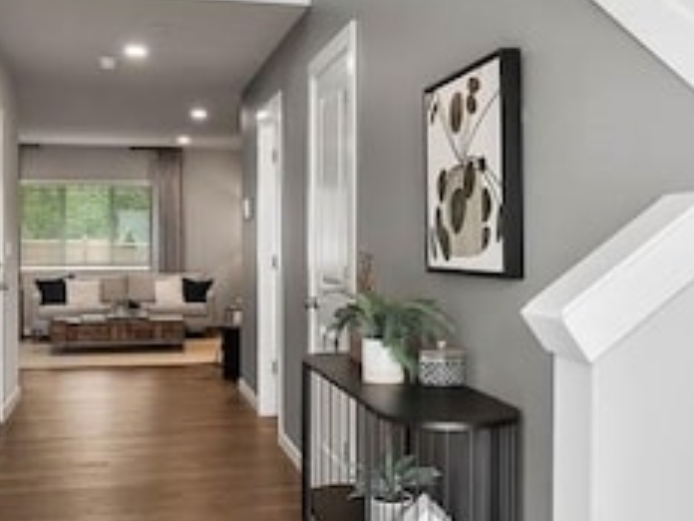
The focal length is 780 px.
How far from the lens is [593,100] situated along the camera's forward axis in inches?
63.3

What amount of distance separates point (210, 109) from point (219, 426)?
3.40 m

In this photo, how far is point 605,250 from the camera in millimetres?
1319

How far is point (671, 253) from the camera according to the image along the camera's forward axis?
123 cm

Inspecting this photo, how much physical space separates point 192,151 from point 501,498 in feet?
31.7

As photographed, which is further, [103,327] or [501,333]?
[103,327]

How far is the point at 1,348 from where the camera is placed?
521 centimetres

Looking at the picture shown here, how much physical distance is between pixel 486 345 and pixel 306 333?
213 cm

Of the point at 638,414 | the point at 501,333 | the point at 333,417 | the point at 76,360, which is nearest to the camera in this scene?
the point at 638,414

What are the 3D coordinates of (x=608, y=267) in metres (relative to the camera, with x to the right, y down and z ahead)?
(0.40, 0.01, 1.24)

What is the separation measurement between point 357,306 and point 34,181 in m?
9.46

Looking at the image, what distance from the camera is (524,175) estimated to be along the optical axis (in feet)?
6.19

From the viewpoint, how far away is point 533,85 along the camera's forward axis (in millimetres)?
1825

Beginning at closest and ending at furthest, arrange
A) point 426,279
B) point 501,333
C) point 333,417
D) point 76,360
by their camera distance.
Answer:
point 501,333 → point 426,279 → point 333,417 → point 76,360

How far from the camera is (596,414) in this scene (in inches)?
47.8

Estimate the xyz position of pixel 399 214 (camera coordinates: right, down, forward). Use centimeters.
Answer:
(17, -17, 272)

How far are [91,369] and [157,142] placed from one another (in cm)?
379

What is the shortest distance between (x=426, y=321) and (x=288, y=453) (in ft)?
8.14

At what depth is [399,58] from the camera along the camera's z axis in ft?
8.86

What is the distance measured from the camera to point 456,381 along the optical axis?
7.10 ft

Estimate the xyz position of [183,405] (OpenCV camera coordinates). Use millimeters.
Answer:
(-1238, 1073, 5815)

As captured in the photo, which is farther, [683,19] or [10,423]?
[10,423]

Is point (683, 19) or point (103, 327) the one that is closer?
point (683, 19)
